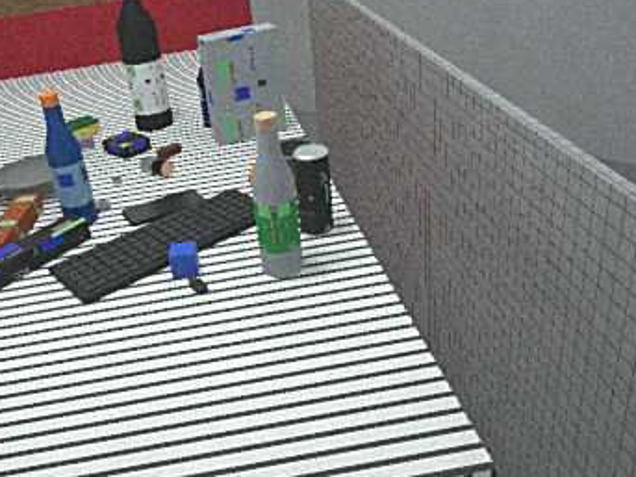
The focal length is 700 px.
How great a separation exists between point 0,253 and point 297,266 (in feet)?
1.52

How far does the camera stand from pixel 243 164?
1371 millimetres

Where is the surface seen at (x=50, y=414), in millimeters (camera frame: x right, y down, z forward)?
(-305, 201, 776)

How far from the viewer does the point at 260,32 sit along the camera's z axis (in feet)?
4.58

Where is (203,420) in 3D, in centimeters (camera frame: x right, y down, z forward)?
(-12.5, 19.7, 75.5)

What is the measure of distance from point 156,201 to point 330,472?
27.26 inches

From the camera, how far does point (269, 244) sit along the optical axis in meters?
0.97

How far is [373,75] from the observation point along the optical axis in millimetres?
1629

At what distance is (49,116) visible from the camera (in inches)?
43.33

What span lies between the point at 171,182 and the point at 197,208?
17.2 centimetres

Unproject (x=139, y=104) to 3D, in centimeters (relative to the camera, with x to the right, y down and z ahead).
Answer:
(-40.2, -30.3, 155.8)

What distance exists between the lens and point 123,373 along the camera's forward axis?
0.83 meters

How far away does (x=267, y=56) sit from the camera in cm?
142.4

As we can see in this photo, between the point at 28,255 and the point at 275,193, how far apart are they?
1.368 ft

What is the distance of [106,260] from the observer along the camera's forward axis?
1.04 meters

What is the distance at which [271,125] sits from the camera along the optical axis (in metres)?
0.90
